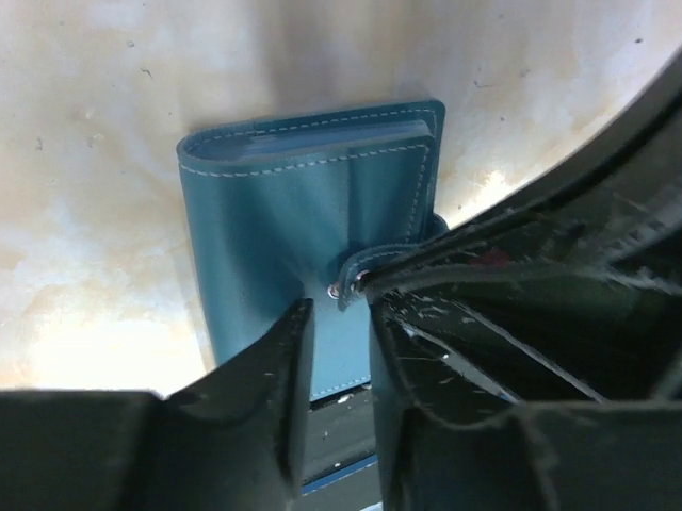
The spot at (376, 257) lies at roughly 0.145 m from the camera.
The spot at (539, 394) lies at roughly 0.123 m from the camera.
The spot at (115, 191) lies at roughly 0.121 m from the camera.
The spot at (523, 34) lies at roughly 0.141 m from the camera.
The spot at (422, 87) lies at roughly 0.138 m from the camera.
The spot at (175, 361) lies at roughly 0.165 m from the camera.
